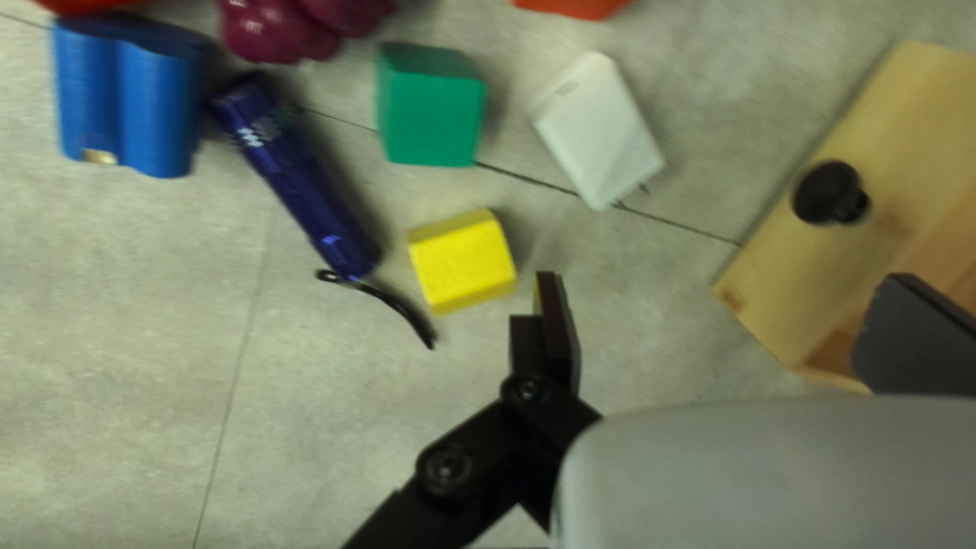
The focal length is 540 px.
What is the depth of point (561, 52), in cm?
22.6
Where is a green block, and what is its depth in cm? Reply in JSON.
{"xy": [432, 86], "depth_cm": 18.0}
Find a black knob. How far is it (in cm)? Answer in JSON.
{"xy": [831, 199], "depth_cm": 24.9}
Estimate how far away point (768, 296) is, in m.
0.288
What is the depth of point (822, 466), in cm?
7.1
